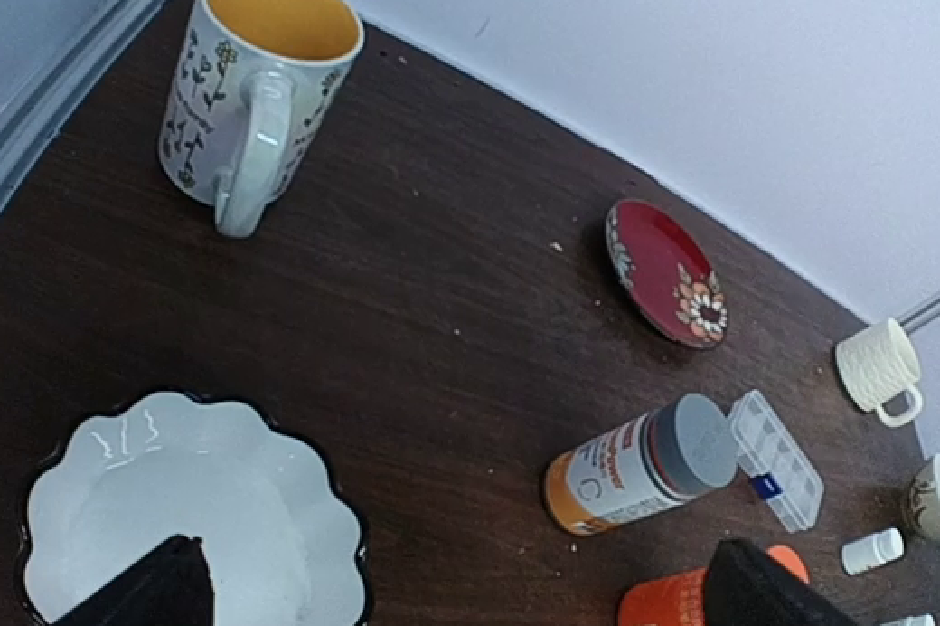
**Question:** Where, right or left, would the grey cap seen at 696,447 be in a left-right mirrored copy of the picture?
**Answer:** left

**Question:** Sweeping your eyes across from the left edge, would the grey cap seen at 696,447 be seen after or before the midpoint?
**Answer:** after

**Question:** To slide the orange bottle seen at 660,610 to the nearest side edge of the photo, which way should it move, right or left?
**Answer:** right

